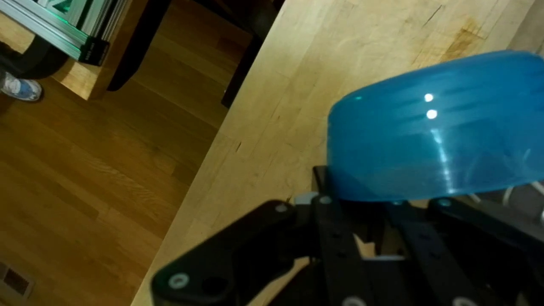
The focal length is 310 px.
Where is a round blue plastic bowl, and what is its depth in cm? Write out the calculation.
Location: (435, 135)
Edge pixels: (429, 67), (447, 195)
Apparent size = √((447 - 429)² + (195 - 67)²) = 129 px
Real size ≈ 4.6 cm
Depth = focal length · real size / apparent size = 310 · 4.6 / 129 = 11.1 cm
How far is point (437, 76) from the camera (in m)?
0.110
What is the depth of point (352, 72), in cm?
30.4
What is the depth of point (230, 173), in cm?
33.9
